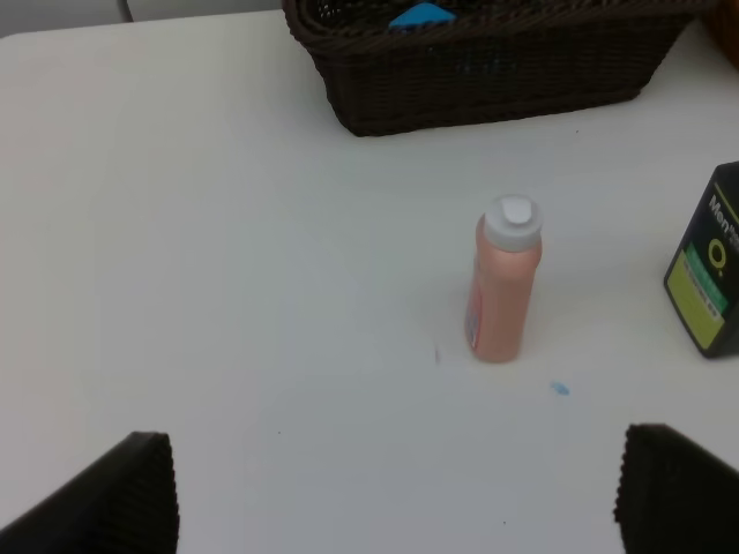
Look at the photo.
depth from camera for pixel x=102, y=137
(in m) A rough figure will do.
Approximately 0.58 m.
depth from camera for the black pump bottle at x=710, y=278
(in m) A rough figure will do.
Approximately 0.39 m.
Compute the norm of the vector from the black pump bottle at x=710, y=278 to the pink bottle at x=505, y=283. (in m) A rough figure will do.
Approximately 0.12 m.
Can you see whether pixel x=224, y=88 or pixel x=476, y=320 is farther from the camera?
Pixel x=224, y=88.
